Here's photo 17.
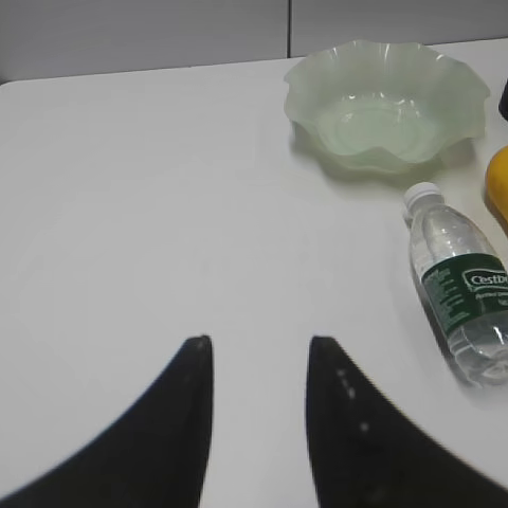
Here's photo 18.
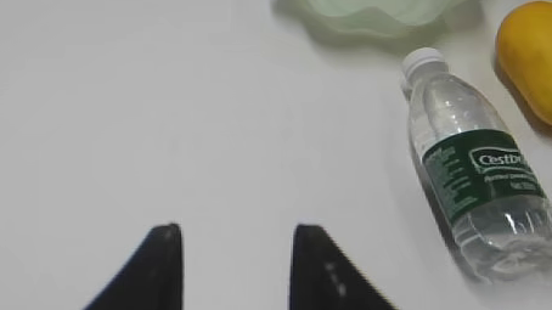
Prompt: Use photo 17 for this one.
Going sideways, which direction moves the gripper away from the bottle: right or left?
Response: Left

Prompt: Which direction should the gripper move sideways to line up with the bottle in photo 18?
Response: Right

